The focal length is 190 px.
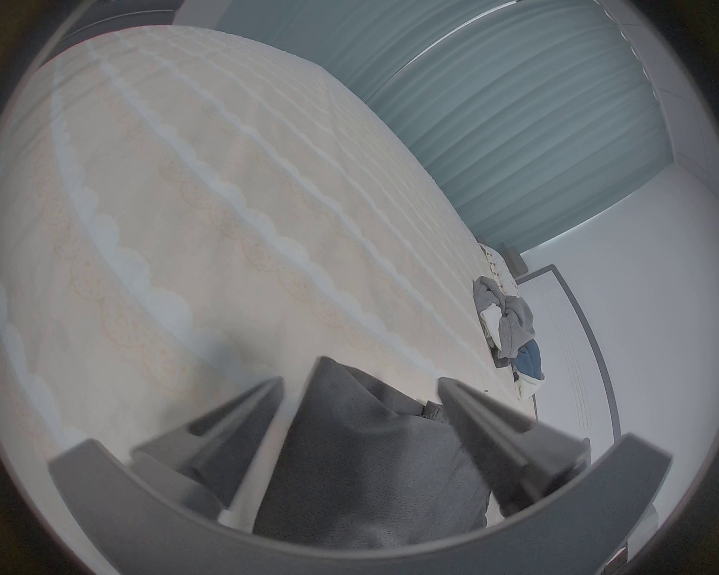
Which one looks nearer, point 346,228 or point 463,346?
point 346,228

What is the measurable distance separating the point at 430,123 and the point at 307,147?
129.4 cm

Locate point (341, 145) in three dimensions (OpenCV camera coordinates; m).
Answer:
(-0.027, -0.229, 0.268)

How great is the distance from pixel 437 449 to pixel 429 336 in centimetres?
12.2

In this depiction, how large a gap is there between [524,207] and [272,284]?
177.7 cm

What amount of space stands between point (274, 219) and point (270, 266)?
0.129ft

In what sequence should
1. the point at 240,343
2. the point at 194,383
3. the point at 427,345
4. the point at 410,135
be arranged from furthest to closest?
the point at 410,135, the point at 427,345, the point at 240,343, the point at 194,383

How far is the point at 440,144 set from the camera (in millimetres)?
1046

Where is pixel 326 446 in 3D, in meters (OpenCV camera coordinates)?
(-0.015, 0.076, 0.076)

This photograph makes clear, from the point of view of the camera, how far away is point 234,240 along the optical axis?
0.10m

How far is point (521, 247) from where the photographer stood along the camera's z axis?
1.35 meters

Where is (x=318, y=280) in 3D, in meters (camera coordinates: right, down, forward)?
(-0.027, -0.005, 0.134)

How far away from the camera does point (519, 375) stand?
50.5 cm

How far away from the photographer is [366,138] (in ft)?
1.29

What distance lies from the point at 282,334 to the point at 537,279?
1.70 metres

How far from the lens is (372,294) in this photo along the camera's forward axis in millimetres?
169

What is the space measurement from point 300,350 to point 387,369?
74mm

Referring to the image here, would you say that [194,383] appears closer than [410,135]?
Yes

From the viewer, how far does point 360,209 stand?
0.706 ft

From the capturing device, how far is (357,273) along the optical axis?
16.6 cm

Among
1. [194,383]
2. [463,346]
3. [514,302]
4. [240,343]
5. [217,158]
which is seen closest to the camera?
[194,383]

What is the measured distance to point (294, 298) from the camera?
0.12m

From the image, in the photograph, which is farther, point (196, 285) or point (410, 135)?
point (410, 135)
